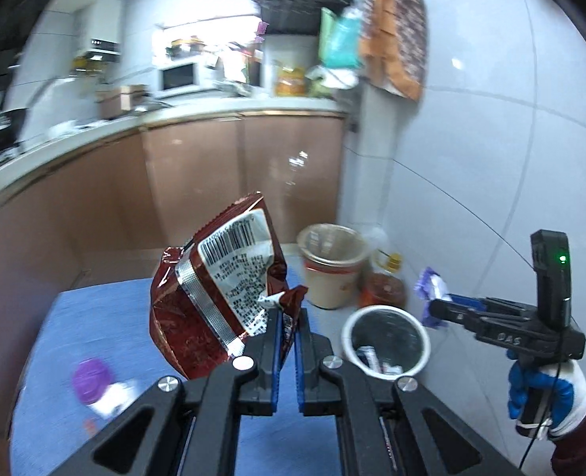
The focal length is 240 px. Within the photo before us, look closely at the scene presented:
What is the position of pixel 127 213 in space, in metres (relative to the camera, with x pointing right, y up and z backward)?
(-0.651, 0.106, -0.798)

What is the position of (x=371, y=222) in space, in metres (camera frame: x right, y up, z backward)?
(0.348, 0.072, -1.034)

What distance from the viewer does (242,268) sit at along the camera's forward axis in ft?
0.446

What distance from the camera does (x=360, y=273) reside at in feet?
3.264

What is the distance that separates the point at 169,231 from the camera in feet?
3.790

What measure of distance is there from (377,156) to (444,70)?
448 mm

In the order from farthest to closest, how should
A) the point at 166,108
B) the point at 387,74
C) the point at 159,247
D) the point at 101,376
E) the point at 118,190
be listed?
the point at 159,247 → the point at 166,108 → the point at 118,190 → the point at 387,74 → the point at 101,376

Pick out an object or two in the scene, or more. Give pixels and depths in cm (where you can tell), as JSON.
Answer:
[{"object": "white-rimmed black bin", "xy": [387, 343], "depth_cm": 68.6}, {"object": "red-brown snack bag", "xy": [216, 286], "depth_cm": 12.8}, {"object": "blue table", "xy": [94, 325], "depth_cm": 32.3}, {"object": "purple-and-white wrapper", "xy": [97, 385]}]

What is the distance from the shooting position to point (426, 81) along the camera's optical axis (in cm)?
56.5

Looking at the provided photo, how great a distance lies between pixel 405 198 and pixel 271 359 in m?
0.856

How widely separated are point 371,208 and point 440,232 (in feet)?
1.325

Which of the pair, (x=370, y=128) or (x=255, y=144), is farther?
(x=255, y=144)

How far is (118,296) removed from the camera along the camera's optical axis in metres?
0.394

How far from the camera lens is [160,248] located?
1116 mm

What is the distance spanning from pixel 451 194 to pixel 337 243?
56.1cm

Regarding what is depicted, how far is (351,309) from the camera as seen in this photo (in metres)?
0.992

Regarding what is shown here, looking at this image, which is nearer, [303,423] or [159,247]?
[303,423]

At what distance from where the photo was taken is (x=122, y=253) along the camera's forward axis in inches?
29.76
